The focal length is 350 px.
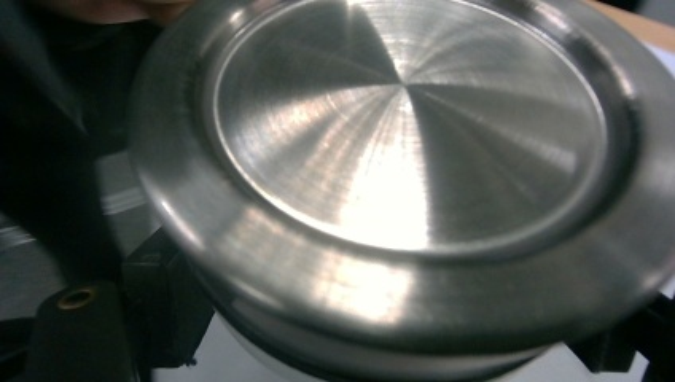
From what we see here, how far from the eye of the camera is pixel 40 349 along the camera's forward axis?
58mm

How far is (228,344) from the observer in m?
0.19
